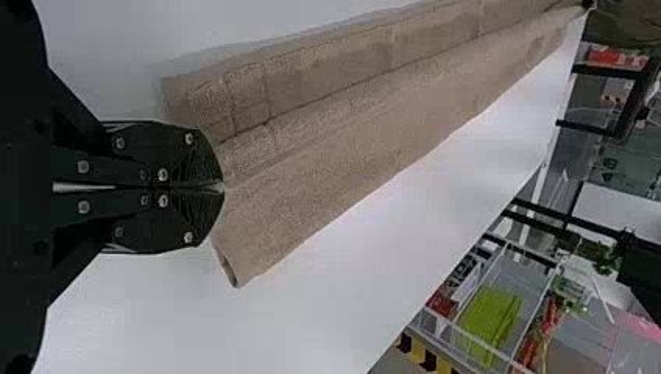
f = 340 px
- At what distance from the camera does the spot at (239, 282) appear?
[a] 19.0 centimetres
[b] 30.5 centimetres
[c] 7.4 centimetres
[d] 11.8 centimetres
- b
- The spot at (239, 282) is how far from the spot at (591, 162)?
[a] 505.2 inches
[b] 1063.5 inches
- a
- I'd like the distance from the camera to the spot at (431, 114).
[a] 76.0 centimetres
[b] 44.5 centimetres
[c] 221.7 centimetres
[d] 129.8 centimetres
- b
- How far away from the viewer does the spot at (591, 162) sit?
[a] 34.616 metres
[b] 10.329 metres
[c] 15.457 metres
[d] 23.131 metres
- b
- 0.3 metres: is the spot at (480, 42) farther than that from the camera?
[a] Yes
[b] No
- a
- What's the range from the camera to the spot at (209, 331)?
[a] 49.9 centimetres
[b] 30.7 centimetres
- b
